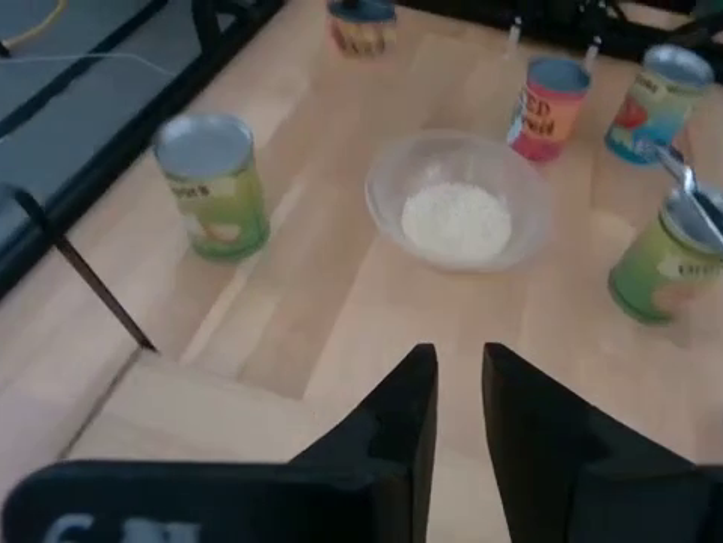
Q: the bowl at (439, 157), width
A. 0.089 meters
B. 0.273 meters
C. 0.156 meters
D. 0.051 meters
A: C
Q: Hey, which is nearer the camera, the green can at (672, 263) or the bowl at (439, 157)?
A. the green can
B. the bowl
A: A
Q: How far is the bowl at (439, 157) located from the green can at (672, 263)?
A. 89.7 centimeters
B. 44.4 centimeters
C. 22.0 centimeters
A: C
